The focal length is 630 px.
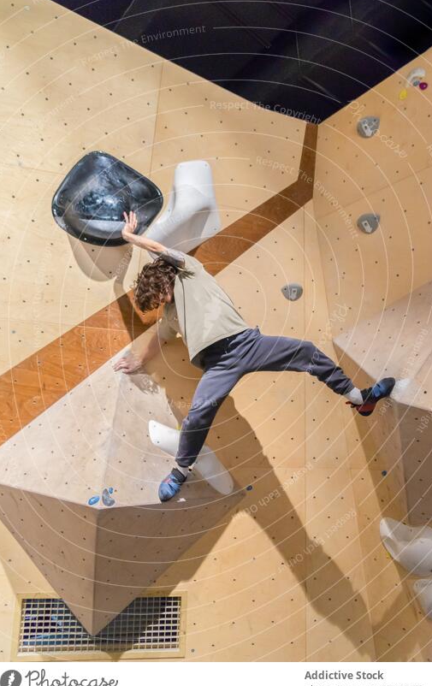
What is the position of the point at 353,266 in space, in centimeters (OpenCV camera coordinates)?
(89, -49, 409)

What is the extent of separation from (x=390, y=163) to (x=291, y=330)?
120 cm

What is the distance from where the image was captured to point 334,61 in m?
3.96

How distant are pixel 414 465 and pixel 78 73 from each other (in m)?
2.98

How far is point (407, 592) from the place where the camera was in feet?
12.6

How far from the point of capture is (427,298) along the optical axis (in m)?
3.72

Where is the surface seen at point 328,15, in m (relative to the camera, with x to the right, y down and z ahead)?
(0.68, -1.98, 3.85)

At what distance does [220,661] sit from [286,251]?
8.33 feet

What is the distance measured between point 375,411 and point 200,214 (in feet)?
5.25

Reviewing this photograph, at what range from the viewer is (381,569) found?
3942 millimetres

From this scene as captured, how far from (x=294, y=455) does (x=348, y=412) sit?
0.45 m

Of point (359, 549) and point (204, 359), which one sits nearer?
point (204, 359)

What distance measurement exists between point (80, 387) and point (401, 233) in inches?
84.1

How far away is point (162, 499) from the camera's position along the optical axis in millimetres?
3376

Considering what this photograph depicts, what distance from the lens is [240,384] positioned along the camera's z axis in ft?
13.0

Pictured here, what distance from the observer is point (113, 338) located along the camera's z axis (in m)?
3.73

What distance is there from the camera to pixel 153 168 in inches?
150

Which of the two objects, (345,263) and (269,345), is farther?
(345,263)

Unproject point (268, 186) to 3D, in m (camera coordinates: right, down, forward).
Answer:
(0.34, -1.01, 4.09)

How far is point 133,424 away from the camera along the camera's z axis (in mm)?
3563
